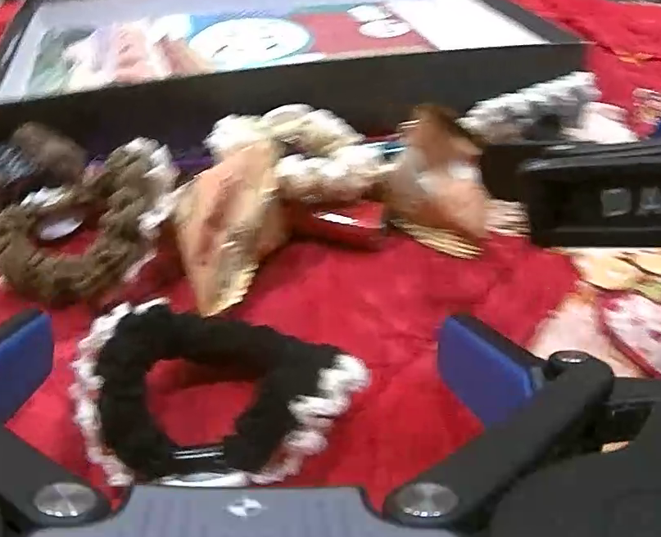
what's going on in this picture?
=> a gripper with blue-tipped fingers is held over a red cloth scattered with scrunchie-like fabric loops, shiny orange-gold wrapped items and other small things, with a shallow black-sided box behind them.
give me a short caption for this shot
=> a gripper reaches toward fluffy hair ties and small trinkets on a red cloth.
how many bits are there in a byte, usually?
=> eight
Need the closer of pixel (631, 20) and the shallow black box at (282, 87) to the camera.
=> Closer: the shallow black box at (282, 87)
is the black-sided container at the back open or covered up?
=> looks open
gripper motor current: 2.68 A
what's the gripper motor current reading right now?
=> 2.68 A
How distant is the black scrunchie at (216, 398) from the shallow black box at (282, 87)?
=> They're about 6.1 inches apart.
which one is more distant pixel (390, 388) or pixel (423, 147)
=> Pixel (423, 147) is farther.
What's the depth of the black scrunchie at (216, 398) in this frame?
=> About 6.8 inches.
